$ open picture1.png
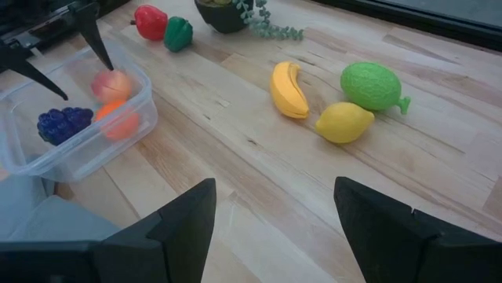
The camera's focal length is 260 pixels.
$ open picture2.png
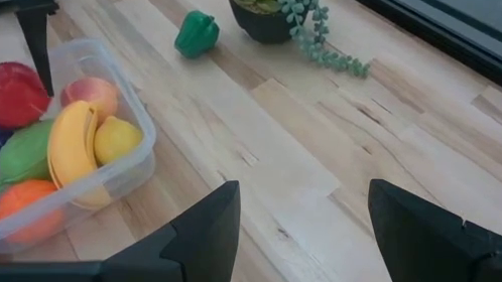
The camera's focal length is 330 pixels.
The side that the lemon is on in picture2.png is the left.
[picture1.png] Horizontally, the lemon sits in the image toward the right.
